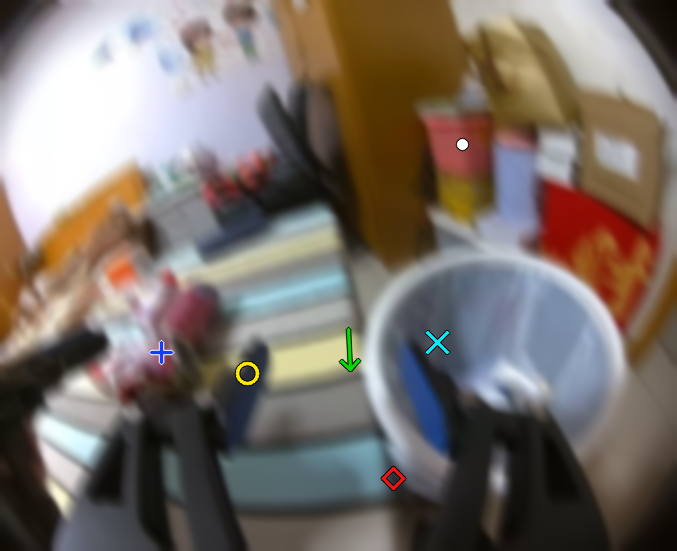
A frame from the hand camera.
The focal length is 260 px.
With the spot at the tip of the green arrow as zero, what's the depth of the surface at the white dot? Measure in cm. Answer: 47 centimetres
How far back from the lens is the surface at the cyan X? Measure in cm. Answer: 30 centimetres
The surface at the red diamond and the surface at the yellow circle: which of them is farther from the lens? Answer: the surface at the red diamond
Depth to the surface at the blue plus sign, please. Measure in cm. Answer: 19 centimetres
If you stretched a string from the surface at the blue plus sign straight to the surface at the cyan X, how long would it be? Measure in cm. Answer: 30 centimetres
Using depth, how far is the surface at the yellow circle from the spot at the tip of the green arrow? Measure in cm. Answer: 13 centimetres
